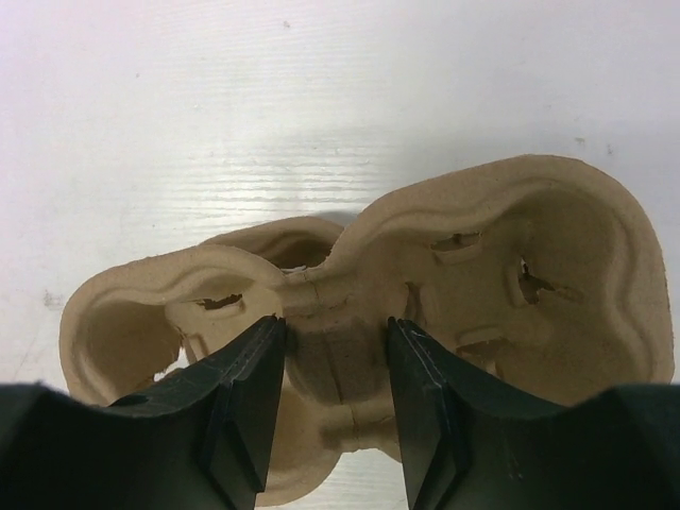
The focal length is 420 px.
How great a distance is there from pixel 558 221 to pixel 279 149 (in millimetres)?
167

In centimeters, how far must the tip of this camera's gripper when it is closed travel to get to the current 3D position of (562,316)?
8.5

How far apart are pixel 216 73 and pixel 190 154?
0.052 meters

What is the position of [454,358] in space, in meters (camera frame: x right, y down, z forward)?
(0.027, 0.025, 0.097)

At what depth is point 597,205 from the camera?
12.5cm

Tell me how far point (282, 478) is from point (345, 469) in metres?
0.147

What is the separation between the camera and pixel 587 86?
0.751ft

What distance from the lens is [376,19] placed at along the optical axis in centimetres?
23.8

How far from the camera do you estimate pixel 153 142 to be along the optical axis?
26.5 centimetres

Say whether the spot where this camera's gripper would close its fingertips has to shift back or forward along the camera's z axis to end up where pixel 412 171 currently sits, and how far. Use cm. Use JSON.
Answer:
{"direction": "forward", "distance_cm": 9.8}

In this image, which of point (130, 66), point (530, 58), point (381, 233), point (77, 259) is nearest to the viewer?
point (381, 233)

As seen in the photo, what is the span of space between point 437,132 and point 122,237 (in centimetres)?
21.2

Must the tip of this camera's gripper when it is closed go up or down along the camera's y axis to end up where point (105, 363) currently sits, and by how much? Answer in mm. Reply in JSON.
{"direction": "down", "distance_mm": 25}

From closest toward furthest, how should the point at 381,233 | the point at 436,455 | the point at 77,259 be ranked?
1. the point at 436,455
2. the point at 381,233
3. the point at 77,259

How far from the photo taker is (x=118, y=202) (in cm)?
27.3

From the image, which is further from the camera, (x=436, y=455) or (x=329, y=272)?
(x=329, y=272)

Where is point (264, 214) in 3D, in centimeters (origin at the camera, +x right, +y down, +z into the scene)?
(-4.6, -2.5, 26.2)

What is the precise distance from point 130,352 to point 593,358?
0.578ft

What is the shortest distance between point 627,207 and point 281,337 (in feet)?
0.365

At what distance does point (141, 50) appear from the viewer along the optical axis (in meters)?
0.258

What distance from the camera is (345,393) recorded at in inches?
5.64

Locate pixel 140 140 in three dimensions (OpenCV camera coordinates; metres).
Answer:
(-0.126, -0.072, 0.266)

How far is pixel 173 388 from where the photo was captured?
0.259 ft

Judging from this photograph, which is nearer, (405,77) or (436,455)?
(436,455)

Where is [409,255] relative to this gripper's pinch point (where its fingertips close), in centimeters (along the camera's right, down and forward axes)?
(3.0, -1.8, 0.6)

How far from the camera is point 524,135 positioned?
236 mm
